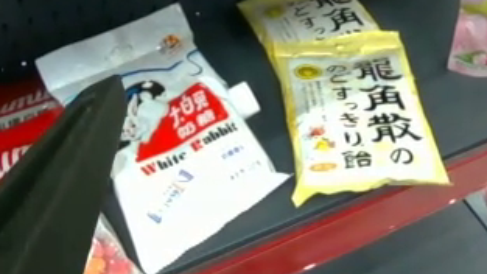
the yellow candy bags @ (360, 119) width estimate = 0.119 meters
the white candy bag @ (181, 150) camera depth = 0.413 meters
